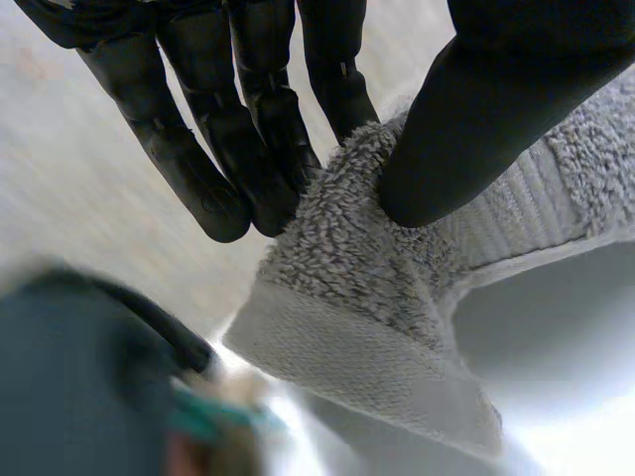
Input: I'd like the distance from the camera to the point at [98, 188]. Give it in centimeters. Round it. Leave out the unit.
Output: 48
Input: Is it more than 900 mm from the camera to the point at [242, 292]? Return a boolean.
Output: false
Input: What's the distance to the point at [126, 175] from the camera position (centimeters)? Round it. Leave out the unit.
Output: 49
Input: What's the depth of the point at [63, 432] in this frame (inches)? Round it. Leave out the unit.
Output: 5
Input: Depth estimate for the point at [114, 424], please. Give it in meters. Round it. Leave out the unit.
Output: 0.13
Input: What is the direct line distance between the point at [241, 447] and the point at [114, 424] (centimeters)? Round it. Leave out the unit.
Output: 19
